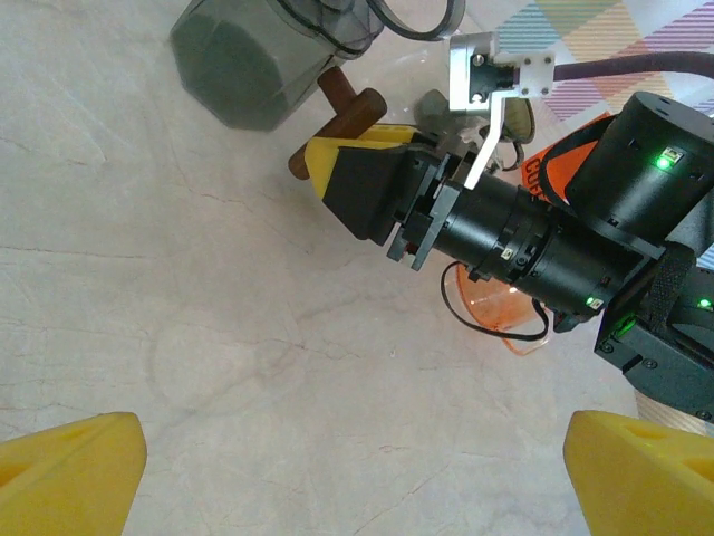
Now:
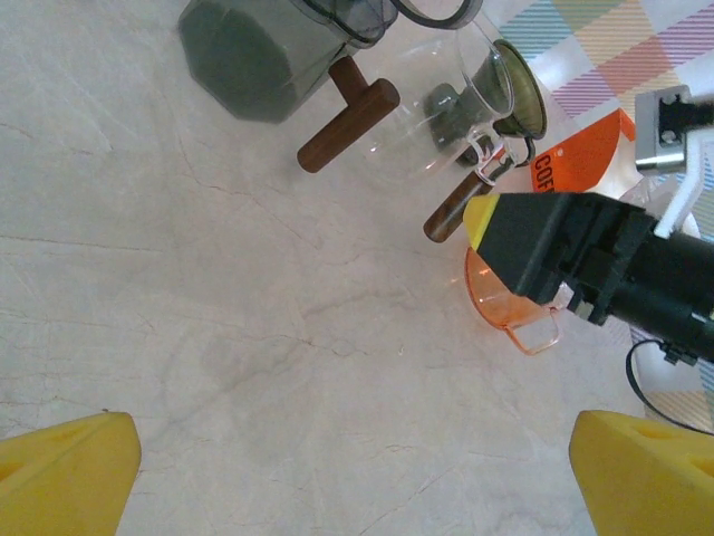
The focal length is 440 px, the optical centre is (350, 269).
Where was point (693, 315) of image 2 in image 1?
moved
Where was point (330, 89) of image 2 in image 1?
[320, 99]
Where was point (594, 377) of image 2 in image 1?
[586, 377]
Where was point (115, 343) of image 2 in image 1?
[111, 349]
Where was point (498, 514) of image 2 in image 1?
[491, 513]
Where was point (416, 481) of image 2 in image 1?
[409, 482]
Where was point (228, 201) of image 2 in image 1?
[220, 209]
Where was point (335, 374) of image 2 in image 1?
[328, 377]
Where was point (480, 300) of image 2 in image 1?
[471, 303]
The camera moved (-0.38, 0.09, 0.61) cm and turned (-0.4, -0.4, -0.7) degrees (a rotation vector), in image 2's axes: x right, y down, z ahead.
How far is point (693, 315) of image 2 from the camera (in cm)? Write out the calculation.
In image 1: it moved, so can't triangulate
Depth: about 21.0 cm
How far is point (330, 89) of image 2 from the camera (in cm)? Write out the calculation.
In image 1: (320, 99)
Lens distortion: small
Corrected for the turn = (320, 99) rotated by (0.4, 0.4, 0.7) degrees = (325, 95)
Shift in y = 95 - 89 = 6 px, too small to triangulate
Depth: about 36.1 cm
